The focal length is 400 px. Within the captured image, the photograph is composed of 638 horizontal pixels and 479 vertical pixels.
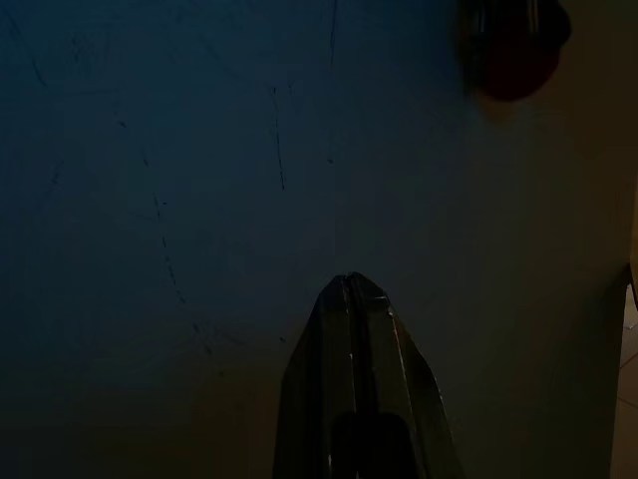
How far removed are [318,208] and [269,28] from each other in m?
0.069

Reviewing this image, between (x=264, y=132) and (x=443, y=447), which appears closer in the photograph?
(x=443, y=447)

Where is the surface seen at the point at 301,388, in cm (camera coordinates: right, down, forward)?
(-0.3, 2.8, 7.6)

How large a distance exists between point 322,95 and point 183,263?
0.276 ft

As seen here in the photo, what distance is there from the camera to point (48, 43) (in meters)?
0.113

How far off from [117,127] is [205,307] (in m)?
0.067

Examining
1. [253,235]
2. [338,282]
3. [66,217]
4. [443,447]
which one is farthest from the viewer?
[253,235]

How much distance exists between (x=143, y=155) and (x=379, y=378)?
103mm

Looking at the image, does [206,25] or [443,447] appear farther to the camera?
[206,25]

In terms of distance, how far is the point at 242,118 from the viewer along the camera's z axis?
14.3 cm

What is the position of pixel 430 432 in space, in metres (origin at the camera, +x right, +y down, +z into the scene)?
(0.018, 0.031, 0.065)

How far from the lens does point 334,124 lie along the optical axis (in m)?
0.163

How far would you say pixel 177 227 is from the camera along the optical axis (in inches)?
5.37

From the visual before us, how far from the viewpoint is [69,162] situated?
11.9 centimetres

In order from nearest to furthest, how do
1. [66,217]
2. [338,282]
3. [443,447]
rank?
[443,447], [338,282], [66,217]

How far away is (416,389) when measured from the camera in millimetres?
70

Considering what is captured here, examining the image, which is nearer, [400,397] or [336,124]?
[400,397]

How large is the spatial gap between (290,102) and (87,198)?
0.078m

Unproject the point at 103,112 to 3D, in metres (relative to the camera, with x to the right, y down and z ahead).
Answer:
(-0.066, -0.039, 0.122)

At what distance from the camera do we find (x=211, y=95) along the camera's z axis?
0.137 m

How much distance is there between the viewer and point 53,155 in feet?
0.384

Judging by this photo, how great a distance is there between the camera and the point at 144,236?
13.1cm

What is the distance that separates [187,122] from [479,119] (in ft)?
0.505
